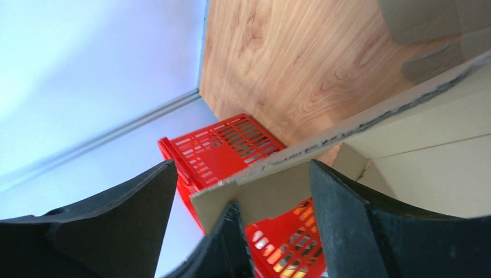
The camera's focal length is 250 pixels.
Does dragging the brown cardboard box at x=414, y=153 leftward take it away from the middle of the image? No
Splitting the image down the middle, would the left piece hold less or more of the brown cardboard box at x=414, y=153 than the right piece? Less
